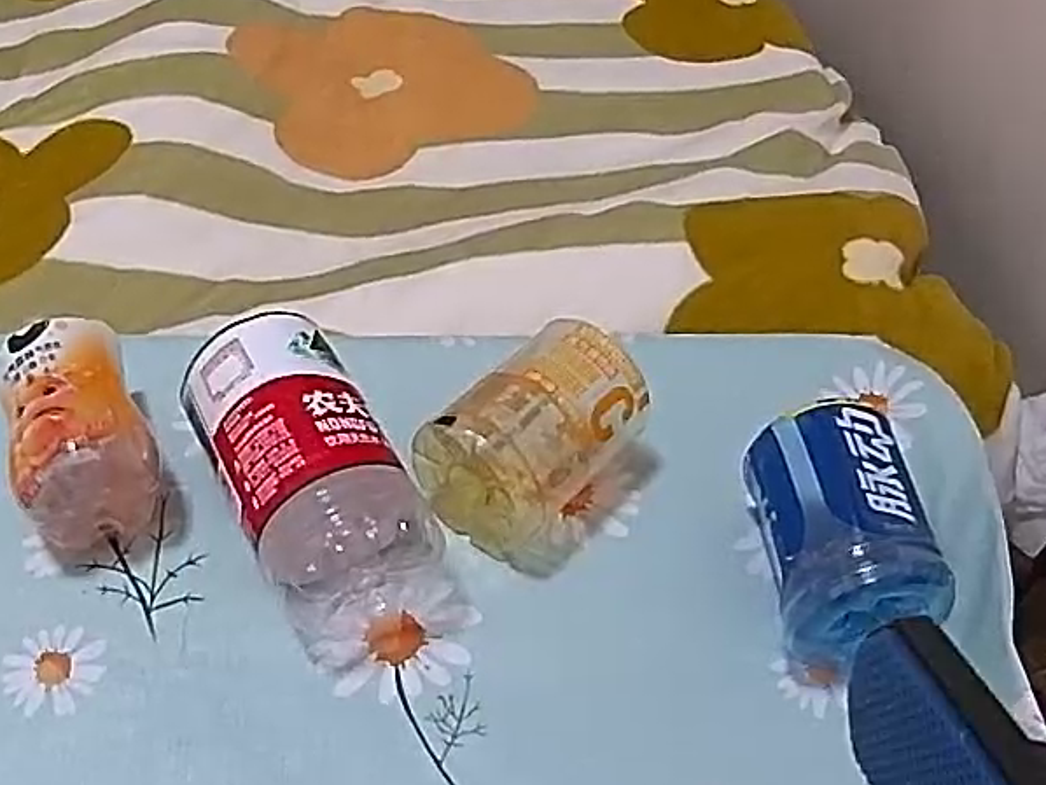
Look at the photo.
[request] A person facing toward the camera: which side of the orange cup at (83, 451) is the red-label cup at (310, 469) on for them, left or right?
A. left
B. right
[reply] A. left
[request] So that the arms' paths don't cross, which object should the left-hand arm in the image handle, the blue cup at (843, 530) or the yellow cup at (537, 443)?
A. the blue cup
B. the yellow cup
[reply] B. the yellow cup
[request] If the red-label cup at (310, 469) and the yellow cup at (537, 443) were accidentally swapped, on which side of the yellow cup at (537, 443) would the red-label cup at (310, 469) then be, left or right?
A. right
B. left
[reply] A. right
[request] On a slide of this picture viewed from its reverse side, which way from the orange cup at (83, 451) is the blue cup at (843, 530), right or left?
A. right
B. left
[reply] B. left
